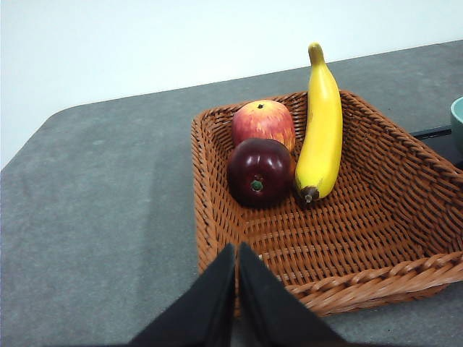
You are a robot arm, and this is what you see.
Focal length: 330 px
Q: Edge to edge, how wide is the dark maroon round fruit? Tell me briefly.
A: The width across the dark maroon round fruit works out to 60 mm.
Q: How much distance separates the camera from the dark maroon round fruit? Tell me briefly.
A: The dark maroon round fruit appears at a camera distance of 286 mm.
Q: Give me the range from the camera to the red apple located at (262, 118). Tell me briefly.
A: The distance between the lens and the red apple located at (262, 118) is 337 mm.
